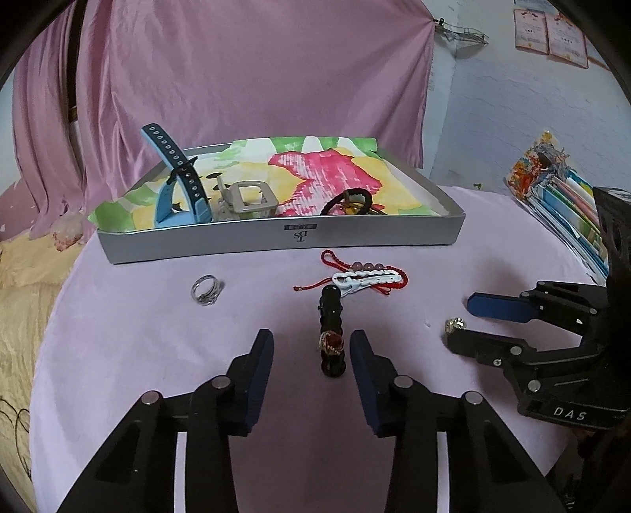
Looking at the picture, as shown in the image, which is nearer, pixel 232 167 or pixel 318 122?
pixel 232 167

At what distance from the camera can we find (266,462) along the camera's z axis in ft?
0.28

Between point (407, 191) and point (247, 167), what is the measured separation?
22.7 centimetres

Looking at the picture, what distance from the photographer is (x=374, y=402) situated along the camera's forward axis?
70 mm

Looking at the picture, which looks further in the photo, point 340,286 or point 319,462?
point 340,286

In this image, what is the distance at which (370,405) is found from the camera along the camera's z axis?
0.07m

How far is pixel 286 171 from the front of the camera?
31.8cm

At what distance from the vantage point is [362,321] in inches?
5.96

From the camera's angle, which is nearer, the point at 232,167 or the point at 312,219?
the point at 312,219

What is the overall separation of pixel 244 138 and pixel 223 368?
36.61 inches

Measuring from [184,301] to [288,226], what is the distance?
9.0 centimetres

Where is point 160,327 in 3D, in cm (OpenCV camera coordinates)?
(-9.8, 3.4, 13.3)

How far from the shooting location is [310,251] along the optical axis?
0.19 metres

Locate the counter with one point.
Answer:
(138, 335)

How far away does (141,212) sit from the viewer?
0.21 metres

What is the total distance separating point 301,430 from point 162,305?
0.12m

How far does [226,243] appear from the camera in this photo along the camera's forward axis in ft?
0.58

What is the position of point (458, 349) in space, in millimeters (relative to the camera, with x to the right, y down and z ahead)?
(93, 47, 129)
